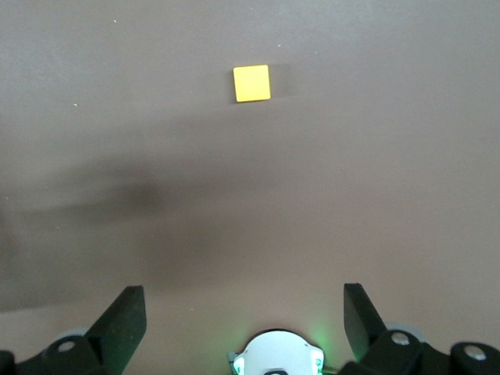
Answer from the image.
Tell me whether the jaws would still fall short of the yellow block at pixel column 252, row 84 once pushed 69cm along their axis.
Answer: No
